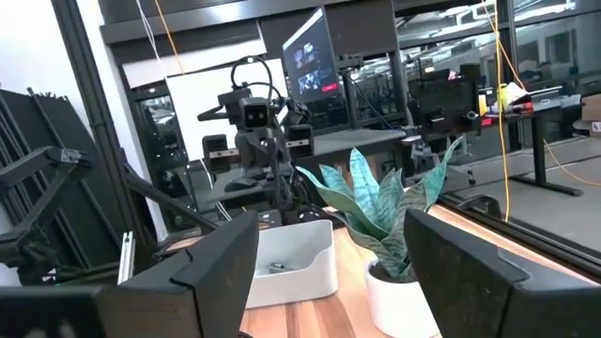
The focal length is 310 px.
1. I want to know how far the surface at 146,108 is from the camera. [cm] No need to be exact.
342 cm.
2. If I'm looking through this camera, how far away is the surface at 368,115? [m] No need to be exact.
3.66 m.
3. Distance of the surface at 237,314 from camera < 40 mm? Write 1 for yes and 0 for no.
0
